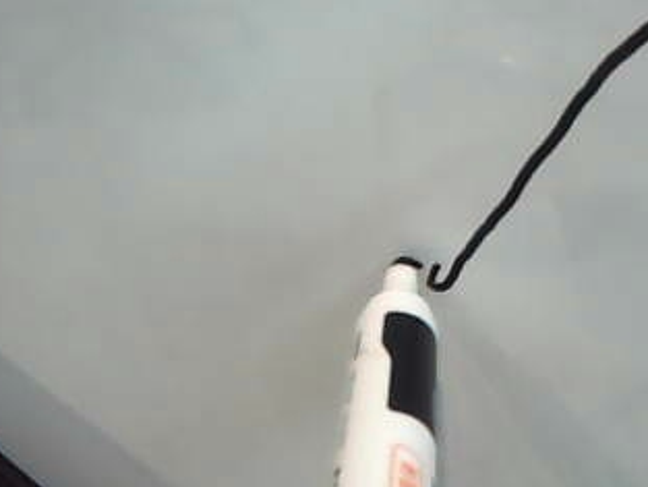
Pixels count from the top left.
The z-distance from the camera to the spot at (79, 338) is 328 mm.
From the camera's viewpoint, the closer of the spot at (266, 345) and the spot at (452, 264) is the spot at (452, 264).
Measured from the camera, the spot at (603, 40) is 141 mm away.
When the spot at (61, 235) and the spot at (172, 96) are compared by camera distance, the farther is the spot at (61, 235).
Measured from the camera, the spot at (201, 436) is 295 mm away.
